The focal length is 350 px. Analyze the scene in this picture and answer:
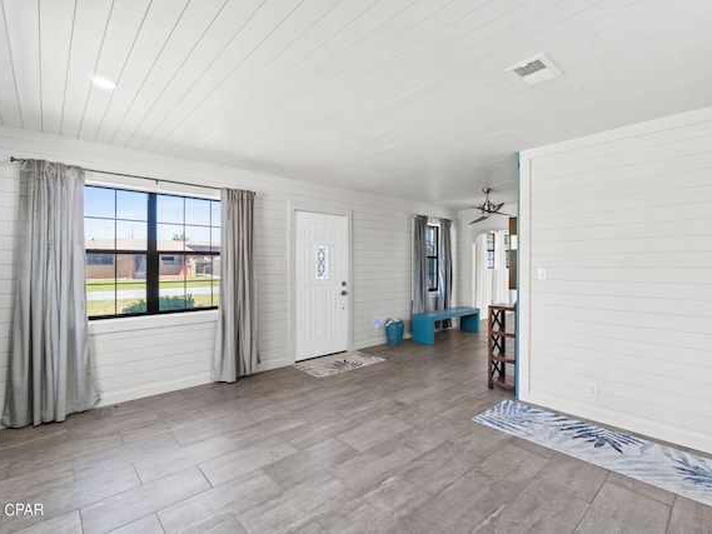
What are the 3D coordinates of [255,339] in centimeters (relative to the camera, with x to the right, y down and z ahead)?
(-123, 89, 434)

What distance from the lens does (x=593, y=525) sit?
189cm

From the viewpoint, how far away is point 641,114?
273 centimetres

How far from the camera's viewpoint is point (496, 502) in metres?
2.07

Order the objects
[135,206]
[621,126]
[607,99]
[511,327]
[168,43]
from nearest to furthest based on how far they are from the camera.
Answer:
[168,43]
[607,99]
[621,126]
[135,206]
[511,327]

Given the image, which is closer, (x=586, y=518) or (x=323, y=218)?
(x=586, y=518)

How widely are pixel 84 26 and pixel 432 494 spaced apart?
10.3 feet

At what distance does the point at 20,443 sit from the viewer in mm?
2722

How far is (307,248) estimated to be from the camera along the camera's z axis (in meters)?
5.01

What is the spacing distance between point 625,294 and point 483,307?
213 inches

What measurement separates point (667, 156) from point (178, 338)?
4.86 meters

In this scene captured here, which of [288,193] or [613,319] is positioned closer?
[613,319]

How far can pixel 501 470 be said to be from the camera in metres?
2.38

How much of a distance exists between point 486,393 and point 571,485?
1.56 meters

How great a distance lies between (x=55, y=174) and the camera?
10.3 ft

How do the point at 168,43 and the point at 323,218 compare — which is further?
the point at 323,218

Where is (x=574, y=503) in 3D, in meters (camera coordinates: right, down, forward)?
(1.28, 1.38, 2.07)

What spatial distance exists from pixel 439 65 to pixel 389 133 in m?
1.11

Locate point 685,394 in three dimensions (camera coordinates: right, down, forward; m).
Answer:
(2.53, 0.98, 2.73)

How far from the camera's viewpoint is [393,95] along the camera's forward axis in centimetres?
243

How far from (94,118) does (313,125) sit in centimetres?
174

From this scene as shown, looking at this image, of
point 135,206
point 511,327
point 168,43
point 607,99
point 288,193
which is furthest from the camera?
point 511,327

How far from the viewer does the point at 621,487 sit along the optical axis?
222 centimetres
